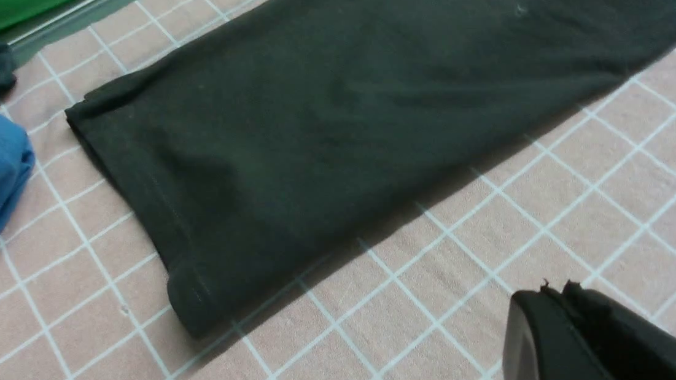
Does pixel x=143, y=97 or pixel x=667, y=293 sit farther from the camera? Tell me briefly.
My answer is pixel x=143, y=97.
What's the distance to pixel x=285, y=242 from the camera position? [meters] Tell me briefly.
About 0.353 m from the camera.
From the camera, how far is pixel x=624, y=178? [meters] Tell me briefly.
Roughly 0.378 m.
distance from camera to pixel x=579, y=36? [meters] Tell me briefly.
The depth is 0.427 m.
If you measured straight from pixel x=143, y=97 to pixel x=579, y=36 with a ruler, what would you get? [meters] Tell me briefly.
They're about 0.343 m apart.
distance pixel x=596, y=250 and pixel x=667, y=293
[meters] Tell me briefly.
It comes to 0.046 m.
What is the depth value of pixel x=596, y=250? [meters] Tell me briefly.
The depth is 0.354 m.
